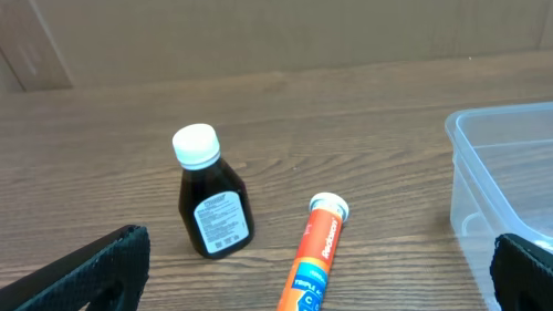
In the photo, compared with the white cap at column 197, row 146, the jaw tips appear lower.
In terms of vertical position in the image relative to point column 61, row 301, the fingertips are further up.
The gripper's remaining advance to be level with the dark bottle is 142 millimeters.
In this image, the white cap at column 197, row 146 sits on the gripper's left.
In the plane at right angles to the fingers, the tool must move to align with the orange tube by 7 millimeters left and 130 millimeters down.
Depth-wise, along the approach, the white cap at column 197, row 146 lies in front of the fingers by 147 millimeters.
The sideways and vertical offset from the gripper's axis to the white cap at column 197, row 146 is 85 millimeters left and 55 millimeters down.
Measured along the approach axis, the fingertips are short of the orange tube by 98 millimeters.
